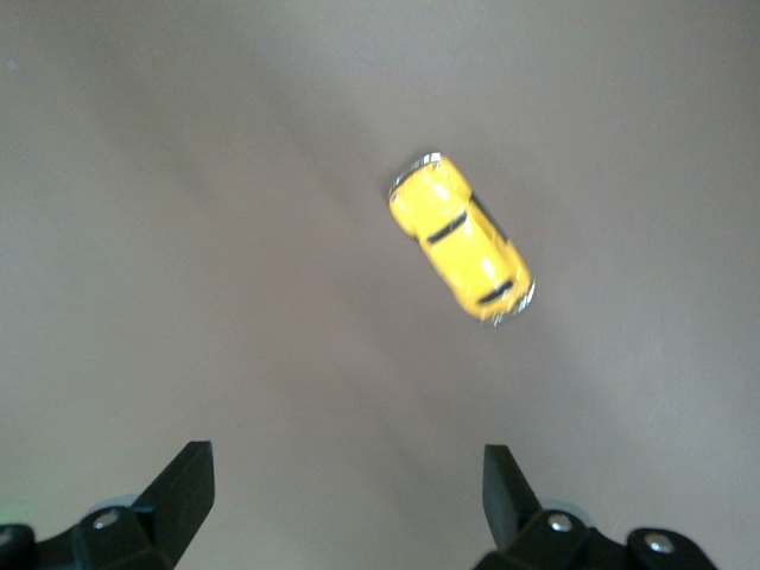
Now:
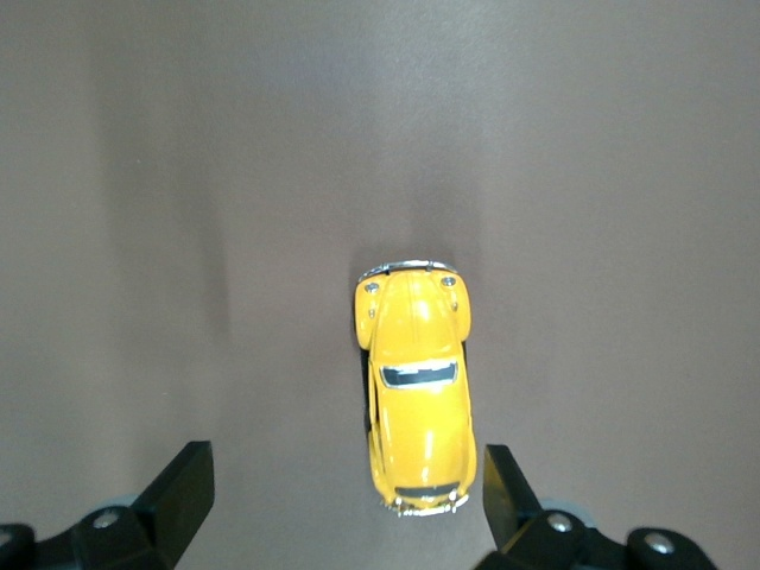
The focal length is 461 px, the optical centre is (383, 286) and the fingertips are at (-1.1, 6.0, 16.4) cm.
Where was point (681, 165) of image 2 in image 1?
out of view
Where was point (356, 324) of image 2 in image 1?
[400, 224]
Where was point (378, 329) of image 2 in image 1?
[411, 217]
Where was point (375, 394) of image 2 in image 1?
[432, 257]
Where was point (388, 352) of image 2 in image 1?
[424, 226]
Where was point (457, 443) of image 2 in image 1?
[499, 254]
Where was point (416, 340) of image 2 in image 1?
[435, 210]
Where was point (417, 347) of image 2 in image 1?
[438, 214]
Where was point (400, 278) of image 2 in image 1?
[408, 181]
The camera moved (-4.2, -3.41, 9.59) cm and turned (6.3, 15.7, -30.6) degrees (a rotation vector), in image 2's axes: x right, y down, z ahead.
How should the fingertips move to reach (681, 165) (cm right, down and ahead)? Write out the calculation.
Same point in image 1: out of view, so can't triangulate
Estimated depth ≈ 19.8 cm
Right of the camera ≈ 13.0 cm
Down from the camera ≈ -5.3 cm
Offset = (right, down, depth) - fingertips = (13.0, -5.3, 19.8) - (-1.1, 6.0, 16.4) = (14.1, -11.3, 3.4) cm
If I closed now, would that point be between the fingertips? no
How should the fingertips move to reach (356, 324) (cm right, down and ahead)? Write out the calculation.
Same point in image 1: (400, 224)
Lens distortion: small
Without the rotation = (400, 224) rotated by (-6.3, -15.7, 30.6) degrees = (295, 256)
Shift in y = 256 - 324 = -68 px
Pixels from centre = 256 - 286 = -30 px
Depth = (focal length * move down - pixels from centre * move ahead) / shift = (461 * (-3.41) - (-30) * 9.59) / (-68) = (-1572.01 - (-287.7)) / (-68) = -1284.31 / (-68) = 18.9 cm
Right of the camera = (x - centre x) * depth / focal length = (356 - 383) * 18.9 / 461 = -1.1 cm
Down from the camera = (y - centre y) * depth / focal length = (324 - 286) * 18.9 / 461 = 1.6 cm
Offset = (right, down, depth) - fingertips = (-1.1, 1.6, 18.9) - (-1.1, 6.0, 16.4) = (0.0, -4.4, 2.5) cm
If I closed now, would that point be between the fingertips? no
